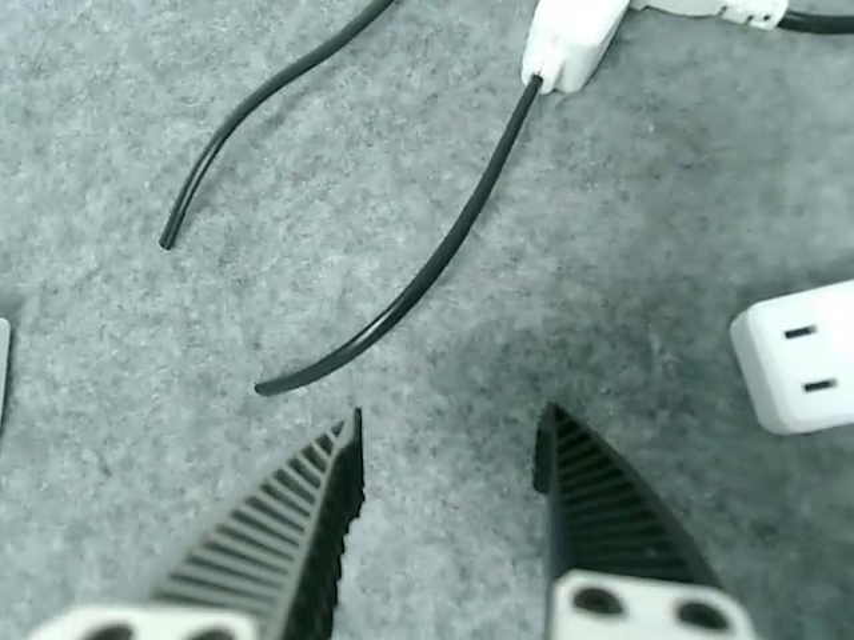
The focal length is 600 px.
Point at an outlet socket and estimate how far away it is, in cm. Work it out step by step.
Pixel: (799, 375)
Opposite edges: (788, 295), (821, 429)
Size in the image = sqrt((821 - 788)^2 + (429 - 295)^2) = 138 px
Actual size ≈ 3.0 cm
Distance from the camera = focal length * actual size / size in the image = 600 * 3.0 / 138 = 13.0 cm
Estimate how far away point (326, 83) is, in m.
0.196
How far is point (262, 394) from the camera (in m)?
0.176
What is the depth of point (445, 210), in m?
0.177
